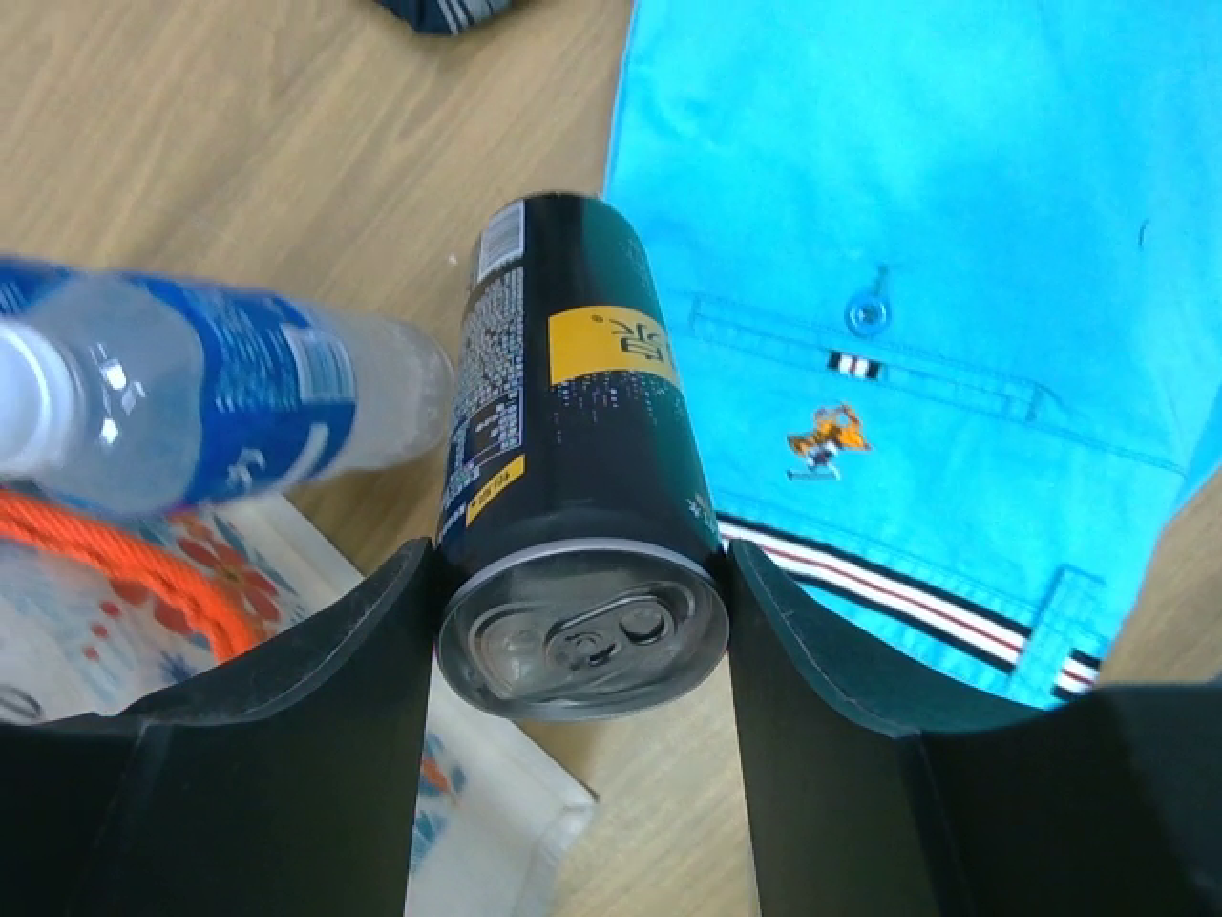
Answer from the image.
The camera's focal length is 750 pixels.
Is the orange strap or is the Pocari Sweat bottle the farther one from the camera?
orange strap
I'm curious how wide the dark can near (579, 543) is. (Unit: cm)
5.1
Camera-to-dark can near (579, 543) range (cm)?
12.3
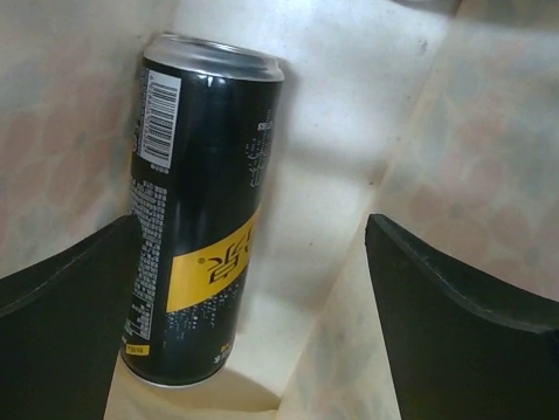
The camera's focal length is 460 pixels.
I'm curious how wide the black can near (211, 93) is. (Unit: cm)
5.2
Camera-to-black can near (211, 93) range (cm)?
16.4
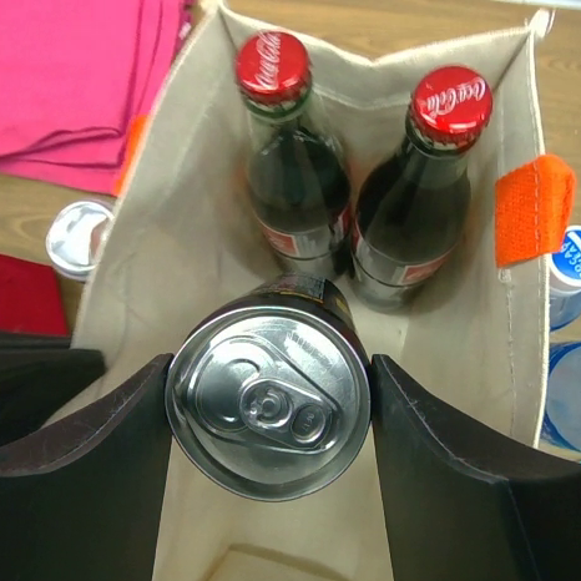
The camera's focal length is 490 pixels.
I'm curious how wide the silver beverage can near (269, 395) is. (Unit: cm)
5.5
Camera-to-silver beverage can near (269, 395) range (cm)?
12.7
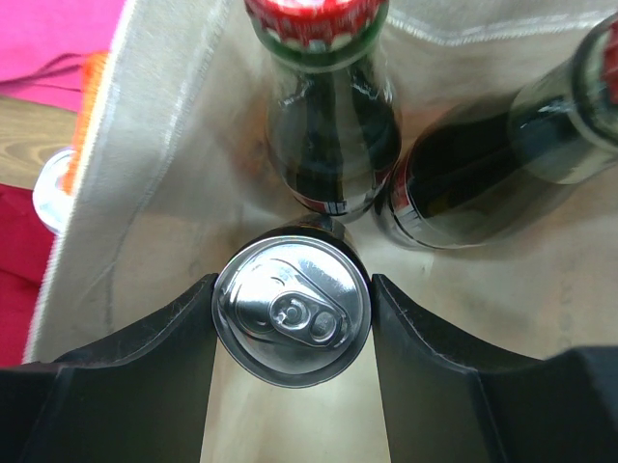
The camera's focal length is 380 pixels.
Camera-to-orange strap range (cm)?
9.5
